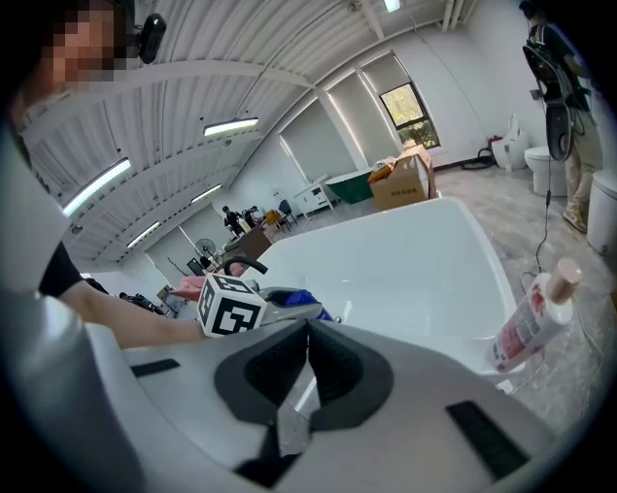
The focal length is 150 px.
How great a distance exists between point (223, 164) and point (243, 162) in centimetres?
66.6

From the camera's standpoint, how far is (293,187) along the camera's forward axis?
4339 mm

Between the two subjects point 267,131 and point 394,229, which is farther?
point 267,131

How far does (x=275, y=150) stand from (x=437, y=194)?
4.132 metres

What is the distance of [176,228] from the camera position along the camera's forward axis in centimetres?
444.1

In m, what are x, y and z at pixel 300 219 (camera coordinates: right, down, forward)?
(-0.244, -0.840, 4.536)

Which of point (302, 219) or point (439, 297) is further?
point (302, 219)

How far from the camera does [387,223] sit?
77.9cm

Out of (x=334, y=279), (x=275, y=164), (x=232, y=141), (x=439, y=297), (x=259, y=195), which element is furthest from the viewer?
(x=259, y=195)

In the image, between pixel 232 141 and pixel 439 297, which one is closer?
pixel 439 297

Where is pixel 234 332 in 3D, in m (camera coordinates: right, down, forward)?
(-0.096, 0.112, 0.163)

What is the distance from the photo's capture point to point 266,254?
141.3 centimetres

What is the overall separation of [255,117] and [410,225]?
337.9cm

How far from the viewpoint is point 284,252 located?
1456mm

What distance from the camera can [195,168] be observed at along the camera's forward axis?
120.52 inches

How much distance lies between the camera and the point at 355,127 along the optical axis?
2.696m

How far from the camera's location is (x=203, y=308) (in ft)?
0.551

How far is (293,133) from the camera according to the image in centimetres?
336.3

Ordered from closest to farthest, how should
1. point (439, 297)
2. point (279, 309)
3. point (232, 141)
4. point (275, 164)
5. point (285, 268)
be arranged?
point (279, 309) → point (439, 297) → point (285, 268) → point (232, 141) → point (275, 164)

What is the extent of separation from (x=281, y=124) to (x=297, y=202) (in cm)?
223.2

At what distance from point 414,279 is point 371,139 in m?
3.316

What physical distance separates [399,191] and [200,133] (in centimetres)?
368.6

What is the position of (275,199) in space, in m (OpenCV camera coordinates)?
(-1.162, -1.657, 4.945)
